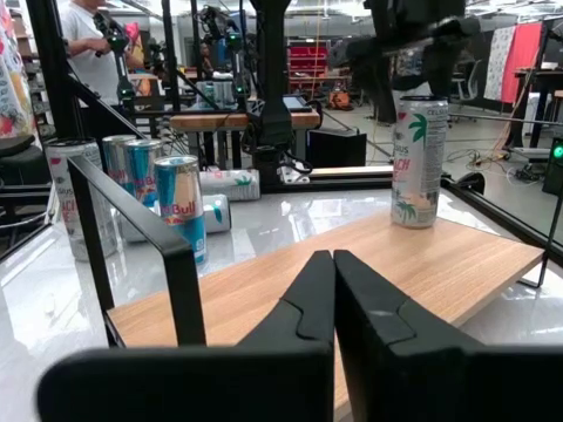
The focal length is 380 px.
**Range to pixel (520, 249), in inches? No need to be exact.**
15

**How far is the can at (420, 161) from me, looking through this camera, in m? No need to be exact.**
0.43

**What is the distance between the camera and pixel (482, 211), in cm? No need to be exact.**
63

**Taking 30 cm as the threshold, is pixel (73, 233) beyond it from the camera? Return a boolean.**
true

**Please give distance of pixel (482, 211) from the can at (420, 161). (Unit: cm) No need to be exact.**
27

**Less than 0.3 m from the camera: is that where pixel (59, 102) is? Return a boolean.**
false

